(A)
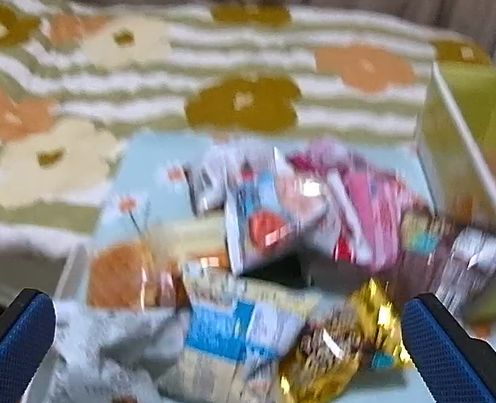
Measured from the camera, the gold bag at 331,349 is 12.2 inches away.
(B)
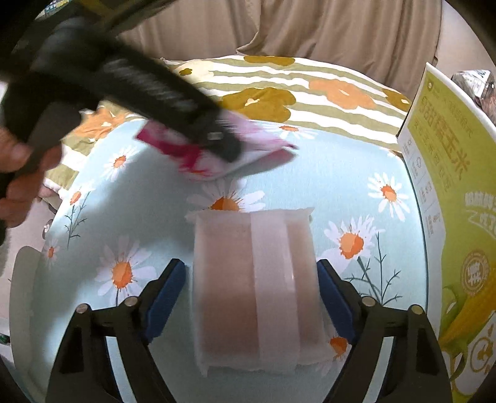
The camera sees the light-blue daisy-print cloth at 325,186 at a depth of 5.9 inches.
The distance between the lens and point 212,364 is 3.1 inches.
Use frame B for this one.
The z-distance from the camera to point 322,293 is 3.6 inches.
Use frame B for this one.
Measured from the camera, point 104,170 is 6.7 inches away.
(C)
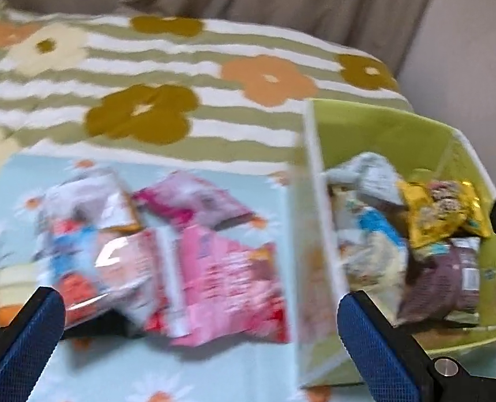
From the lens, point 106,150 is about 27.8 inches away.
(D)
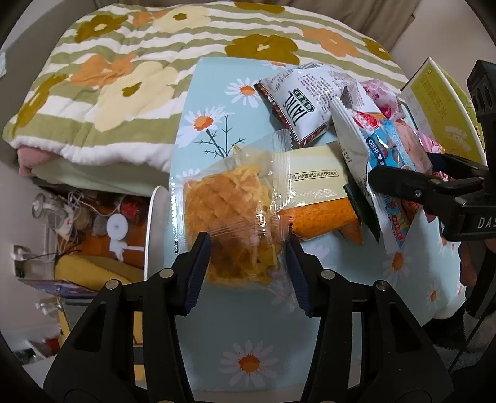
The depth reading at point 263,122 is 7.9 inches.
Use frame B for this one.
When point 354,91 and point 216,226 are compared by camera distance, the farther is point 354,91.
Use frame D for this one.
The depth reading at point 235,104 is 8.1 inches.
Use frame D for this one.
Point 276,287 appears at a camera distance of 5.9 inches.
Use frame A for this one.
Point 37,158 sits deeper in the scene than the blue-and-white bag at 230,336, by 18.2 inches.
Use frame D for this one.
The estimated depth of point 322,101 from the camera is 5.9 inches.
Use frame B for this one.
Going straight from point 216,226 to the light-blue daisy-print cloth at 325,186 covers 3.8 inches.
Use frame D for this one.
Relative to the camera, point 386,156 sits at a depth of 4.2 inches.
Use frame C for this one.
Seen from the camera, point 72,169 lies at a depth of 17.4 inches.
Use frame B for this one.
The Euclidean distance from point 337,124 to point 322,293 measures 21.7 inches.
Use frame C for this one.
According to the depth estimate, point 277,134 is 34.1 inches from the camera.
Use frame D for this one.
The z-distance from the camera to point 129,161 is 14.5 inches.
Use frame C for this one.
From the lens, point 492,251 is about 13.9 inches away.
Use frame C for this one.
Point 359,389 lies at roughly 12.7 inches from the camera.
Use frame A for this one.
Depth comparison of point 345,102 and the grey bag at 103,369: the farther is point 345,102.
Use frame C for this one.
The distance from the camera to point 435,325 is 13.8 inches.
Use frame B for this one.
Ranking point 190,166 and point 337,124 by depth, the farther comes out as point 337,124.
